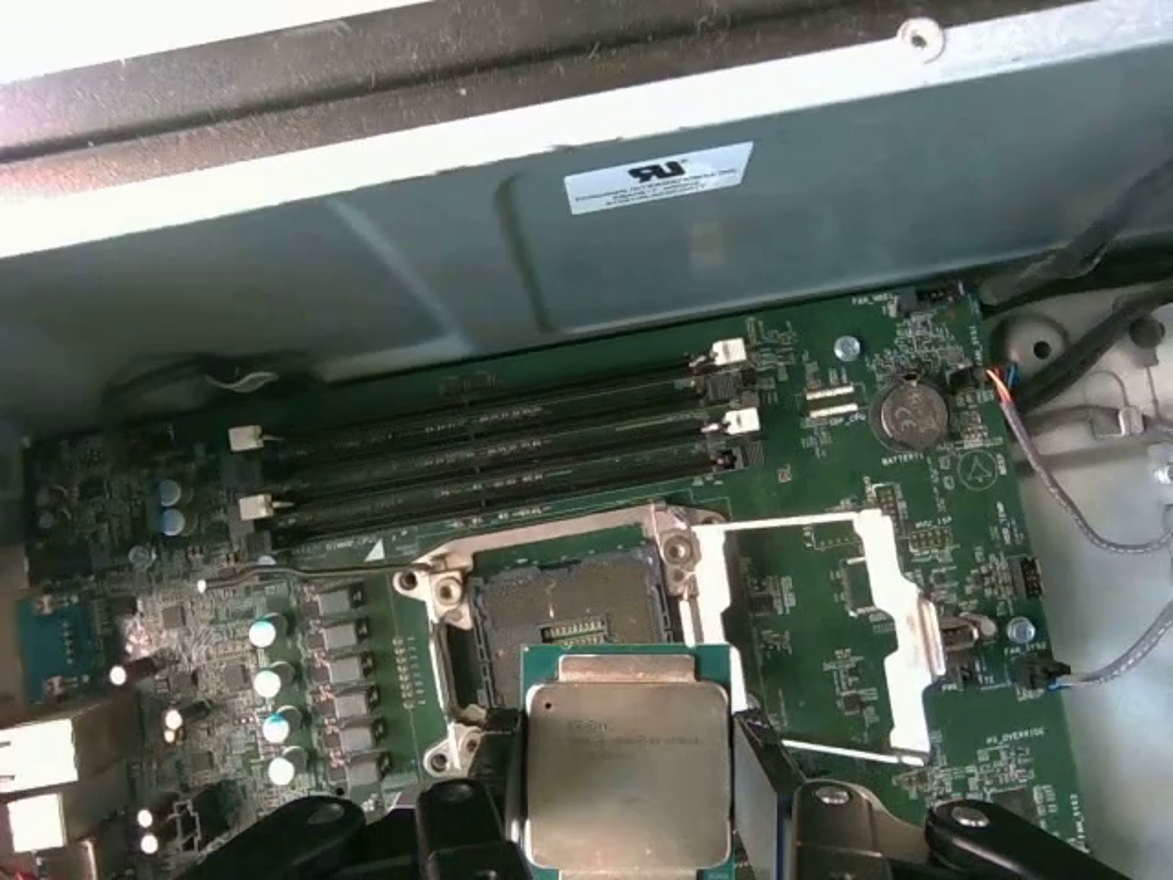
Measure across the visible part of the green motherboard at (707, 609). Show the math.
True size ≈ 27.7 cm
Opposite edges: (141, 697), (1032, 560)
Apparent size = √((1032 − 141)² + (697 − 560)²) = 901 px
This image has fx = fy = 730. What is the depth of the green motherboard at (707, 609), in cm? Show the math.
Distance from the camera = focal length × true size / apparent size = 730 × 27.7 / 901 = 22.4 cm
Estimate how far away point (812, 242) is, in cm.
17.2
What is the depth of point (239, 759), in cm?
22.1
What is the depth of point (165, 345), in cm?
17.0
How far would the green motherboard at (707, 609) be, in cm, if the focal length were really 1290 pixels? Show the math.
Distance from the camera = focal length × true size / apparent size = 1290 × 27.7 / 901 = 39.7 cm
